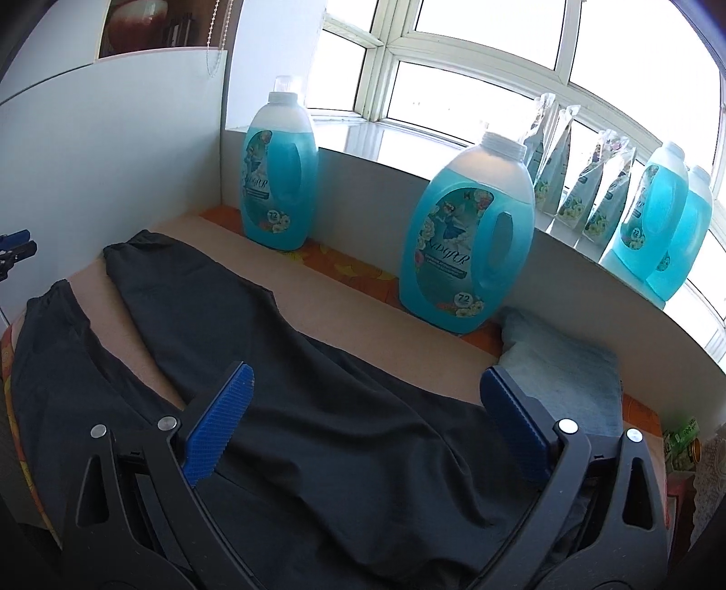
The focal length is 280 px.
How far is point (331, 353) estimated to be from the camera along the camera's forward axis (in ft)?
1.111

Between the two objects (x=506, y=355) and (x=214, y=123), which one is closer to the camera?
(x=506, y=355)

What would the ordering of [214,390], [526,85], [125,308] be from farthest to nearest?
1. [526,85]
2. [125,308]
3. [214,390]

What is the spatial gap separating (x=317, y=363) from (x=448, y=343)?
19.2 cm

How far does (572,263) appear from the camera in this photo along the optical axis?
33.1 cm

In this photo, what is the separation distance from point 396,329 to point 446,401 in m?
0.133

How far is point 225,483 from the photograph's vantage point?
0.177 meters

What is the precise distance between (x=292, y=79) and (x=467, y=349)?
507 millimetres

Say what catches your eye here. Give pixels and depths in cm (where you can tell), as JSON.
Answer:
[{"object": "pants", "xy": [326, 436], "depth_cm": 23.9}, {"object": "folded light-blue cloth", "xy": [566, 377], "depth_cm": 32.0}, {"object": "window sill", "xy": [363, 141]}, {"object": "large jug", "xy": [471, 236], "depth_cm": 31.8}]

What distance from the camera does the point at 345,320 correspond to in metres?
0.390

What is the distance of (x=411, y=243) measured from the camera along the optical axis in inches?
14.67

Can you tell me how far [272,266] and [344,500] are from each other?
375 mm

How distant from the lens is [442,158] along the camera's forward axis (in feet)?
2.006

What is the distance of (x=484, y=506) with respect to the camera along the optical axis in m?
0.193

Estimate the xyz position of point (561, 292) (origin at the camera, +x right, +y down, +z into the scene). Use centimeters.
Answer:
(30.6, 0.8, 35.6)

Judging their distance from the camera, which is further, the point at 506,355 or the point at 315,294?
the point at 315,294

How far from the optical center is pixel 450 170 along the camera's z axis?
0.305m

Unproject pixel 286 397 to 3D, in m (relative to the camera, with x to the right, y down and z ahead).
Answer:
(-0.083, 0.119, 0.277)
